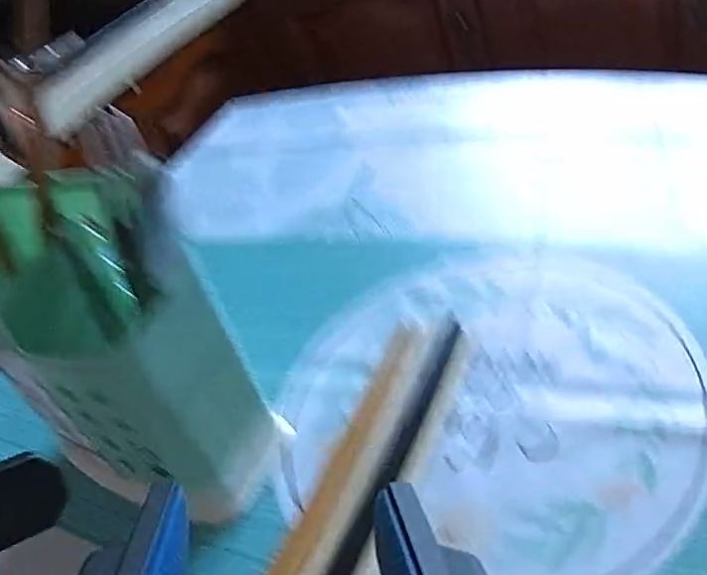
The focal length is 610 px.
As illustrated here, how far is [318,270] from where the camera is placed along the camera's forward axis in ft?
1.136

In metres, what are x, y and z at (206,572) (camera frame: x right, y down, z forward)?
(-0.056, 0.111, 0.214)

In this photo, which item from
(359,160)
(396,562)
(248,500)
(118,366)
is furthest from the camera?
(359,160)

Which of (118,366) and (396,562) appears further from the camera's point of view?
(118,366)

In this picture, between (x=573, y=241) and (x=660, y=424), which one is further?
(x=573, y=241)

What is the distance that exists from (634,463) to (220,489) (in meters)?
0.159

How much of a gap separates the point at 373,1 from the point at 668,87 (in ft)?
1.665

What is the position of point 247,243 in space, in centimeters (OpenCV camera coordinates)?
(-6.7, -2.8, 38.6)

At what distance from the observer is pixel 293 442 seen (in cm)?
25.5

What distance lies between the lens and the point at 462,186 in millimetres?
375

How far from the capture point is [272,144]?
0.499 m

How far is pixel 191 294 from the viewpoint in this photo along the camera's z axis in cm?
19.2

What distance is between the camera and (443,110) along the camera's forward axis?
0.466 m

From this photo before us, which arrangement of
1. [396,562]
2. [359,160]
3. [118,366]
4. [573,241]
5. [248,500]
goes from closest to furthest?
1. [396,562]
2. [118,366]
3. [248,500]
4. [573,241]
5. [359,160]

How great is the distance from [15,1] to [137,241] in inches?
25.89

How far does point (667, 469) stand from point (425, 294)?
150 millimetres

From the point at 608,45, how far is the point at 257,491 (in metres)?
0.770

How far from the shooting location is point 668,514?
0.614 ft

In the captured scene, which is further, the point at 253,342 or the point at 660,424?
the point at 253,342

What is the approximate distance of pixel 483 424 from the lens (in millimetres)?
240

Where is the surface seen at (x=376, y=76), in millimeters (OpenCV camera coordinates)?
(40, -318, 883)

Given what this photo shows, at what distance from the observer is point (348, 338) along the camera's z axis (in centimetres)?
29.7

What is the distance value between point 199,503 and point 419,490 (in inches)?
3.38
